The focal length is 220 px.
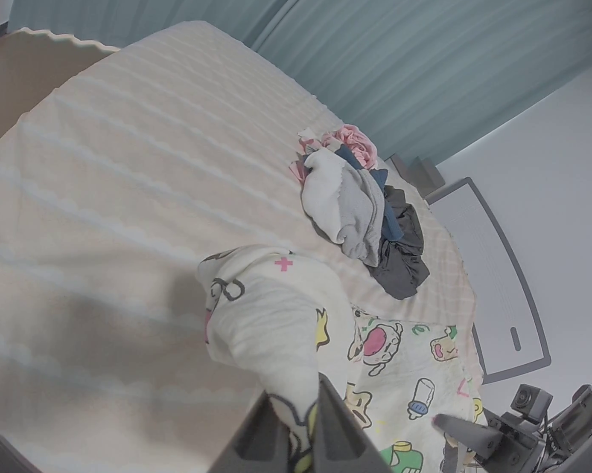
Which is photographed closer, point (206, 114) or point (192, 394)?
point (192, 394)

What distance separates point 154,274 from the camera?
8.21 inches

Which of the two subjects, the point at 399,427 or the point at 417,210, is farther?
the point at 417,210

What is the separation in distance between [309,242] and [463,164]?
195.0 centimetres

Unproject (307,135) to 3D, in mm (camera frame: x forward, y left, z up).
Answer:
(652, -33, 308)

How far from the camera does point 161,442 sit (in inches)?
4.74

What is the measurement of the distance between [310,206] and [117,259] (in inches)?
13.35

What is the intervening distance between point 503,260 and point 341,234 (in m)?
1.480

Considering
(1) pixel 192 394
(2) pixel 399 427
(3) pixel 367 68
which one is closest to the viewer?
(2) pixel 399 427

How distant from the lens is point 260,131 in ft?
1.628

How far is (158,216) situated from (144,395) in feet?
0.636

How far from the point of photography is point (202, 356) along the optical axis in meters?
0.189

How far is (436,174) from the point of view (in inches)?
67.62

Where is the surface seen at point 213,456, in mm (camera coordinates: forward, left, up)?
(135, 77, -196)

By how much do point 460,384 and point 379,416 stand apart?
91 millimetres

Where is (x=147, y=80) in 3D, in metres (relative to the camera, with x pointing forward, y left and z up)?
(0.336, 0.288, 0.311)

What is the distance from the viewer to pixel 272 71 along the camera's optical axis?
82.6cm

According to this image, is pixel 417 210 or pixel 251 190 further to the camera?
pixel 417 210

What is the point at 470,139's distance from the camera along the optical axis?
60.91 inches

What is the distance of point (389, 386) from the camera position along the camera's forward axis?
0.138m

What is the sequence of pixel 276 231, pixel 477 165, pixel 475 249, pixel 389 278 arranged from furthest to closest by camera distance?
pixel 477 165 → pixel 475 249 → pixel 389 278 → pixel 276 231

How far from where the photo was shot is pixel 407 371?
14.7 centimetres

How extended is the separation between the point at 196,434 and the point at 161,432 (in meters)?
0.032
